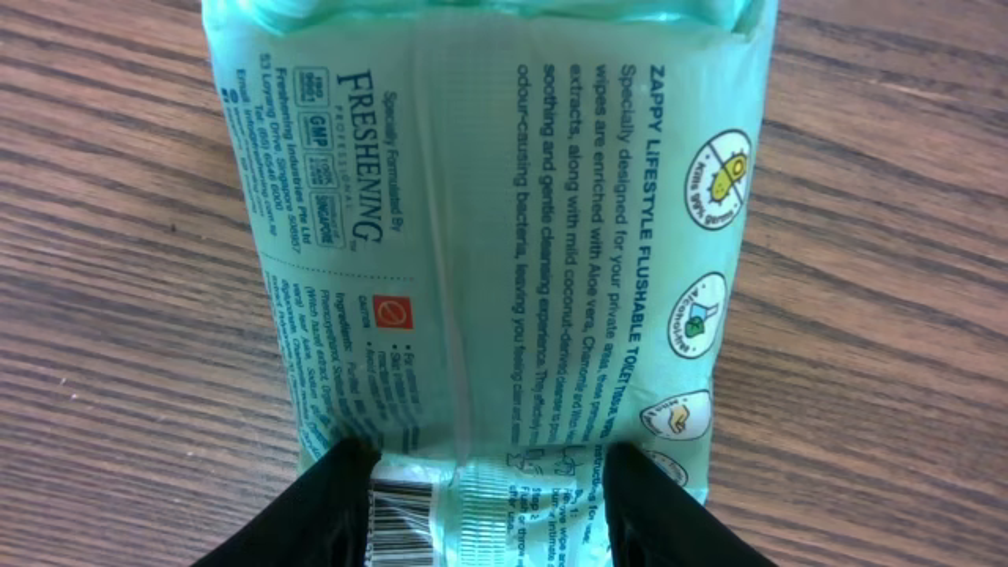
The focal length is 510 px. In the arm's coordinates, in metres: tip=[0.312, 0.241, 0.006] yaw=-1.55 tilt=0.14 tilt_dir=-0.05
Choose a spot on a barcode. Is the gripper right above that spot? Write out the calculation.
Barcode: pixel (394, 511)
Going straight down, the gripper lands at: (498, 469)
Offset right in the picture ≈ -0.019 m
Offset up in the picture ≈ -0.006 m
Picture right, in the arm's axes = (cos(yaw), sin(yaw)) = (cos(-1.55), sin(-1.55)) = (0.021, -1.000)
Picture up, in the arm's axes = (-sin(yaw), cos(yaw)) = (1.000, 0.021)
Move = offset right × picture right + offset up × picture up = -0.019 × (0.021, -1.000) + (-0.006) × (1.000, 0.021) = (-0.006, 0.019) m
Goal = tip + move = (0.312, 0.241) + (-0.006, 0.019) = (0.306, 0.260) m
Length of the move = √((-0.006)² + 0.019²) = 0.01992 m
Lined up (within 0.02 m)? 0.01992 < 0.02, so yes
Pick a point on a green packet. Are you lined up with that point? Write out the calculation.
Green packet: pixel (495, 148)
Going straight down, the gripper lands at: (498, 469)
Offset right in the picture ≈ -0.001 m
Offset up in the picture ≈ 0.058 m
Picture right, in the arm's axes = (cos(yaw), sin(yaw)) = (cos(-1.55), sin(-1.55)) = (0.021, -1.000)
Picture up, in the arm's axes = (-sin(yaw), cos(yaw)) = (1.000, 0.021)
Move = offset right × picture right + offset up × picture up = -0.001 × (0.021, -1.000) + 0.058 × (1.000, 0.021) = (0.058, 0.002) m
Goal = tip + move = (0.312, 0.241) + (0.058, 0.002) = (0.370, 0.243) m
Length of the move = √(0.058² + 0.002²) = 0.058 m
Lined up (within 0.02 m)? 0.058 ≥ 0.02, so no
